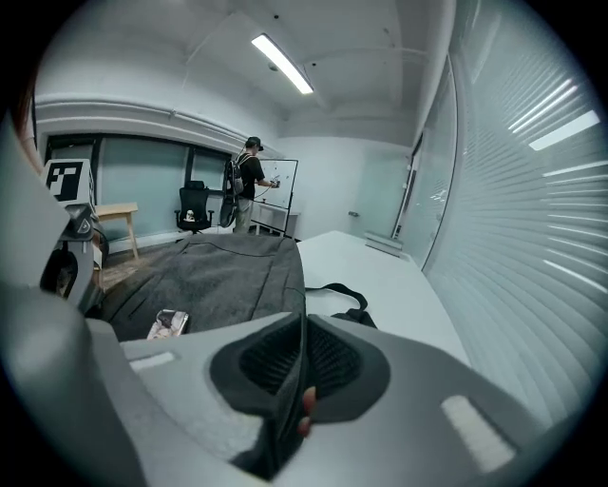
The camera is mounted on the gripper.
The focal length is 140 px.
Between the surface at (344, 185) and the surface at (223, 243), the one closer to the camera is the surface at (223, 243).
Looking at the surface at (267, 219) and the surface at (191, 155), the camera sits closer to the surface at (191, 155).
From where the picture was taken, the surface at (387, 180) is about 231 cm away.
